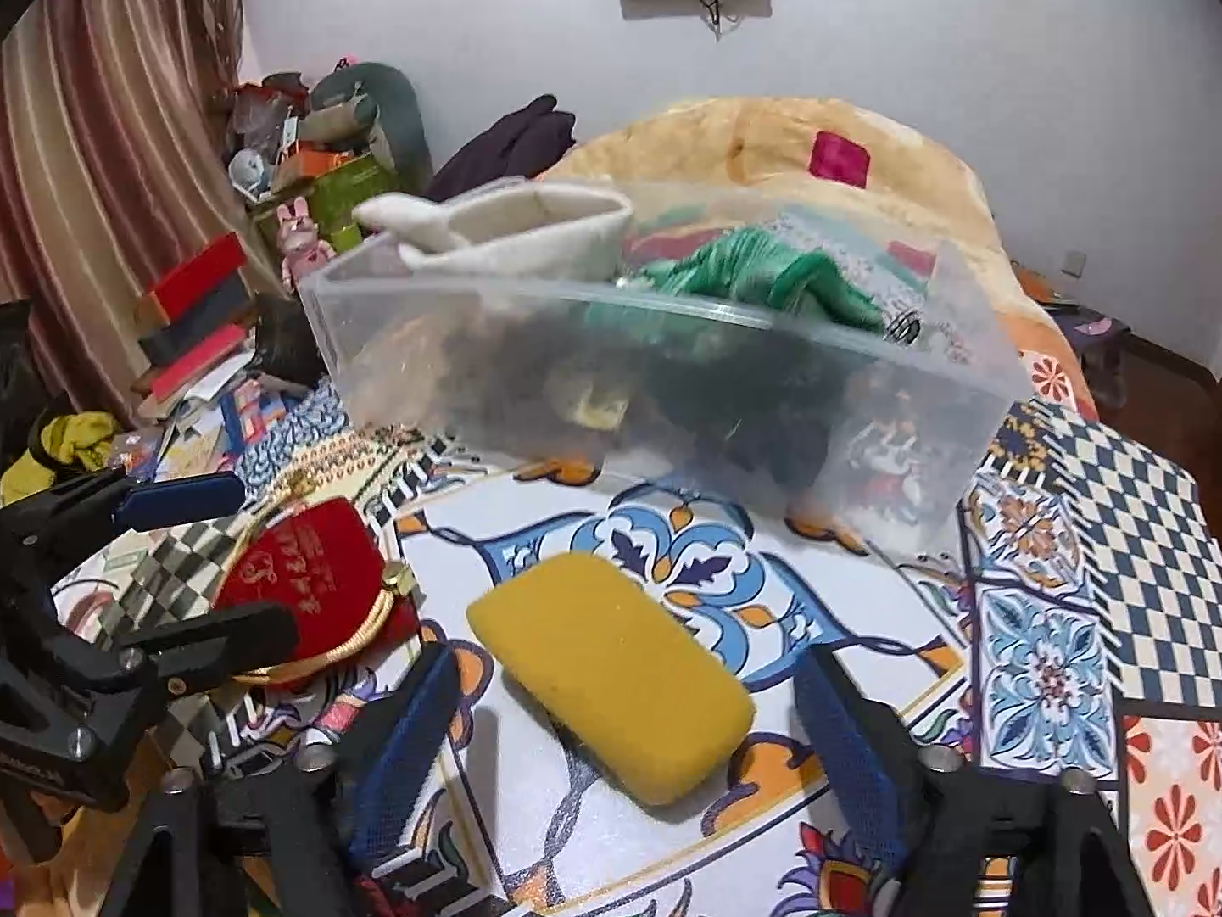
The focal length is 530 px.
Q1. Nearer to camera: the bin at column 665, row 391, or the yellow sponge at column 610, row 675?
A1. The yellow sponge

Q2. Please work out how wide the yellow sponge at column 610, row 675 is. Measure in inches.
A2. 1.4 in

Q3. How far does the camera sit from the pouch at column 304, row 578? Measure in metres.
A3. 0.144 m

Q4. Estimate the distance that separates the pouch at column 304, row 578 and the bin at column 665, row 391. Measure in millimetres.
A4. 127 mm

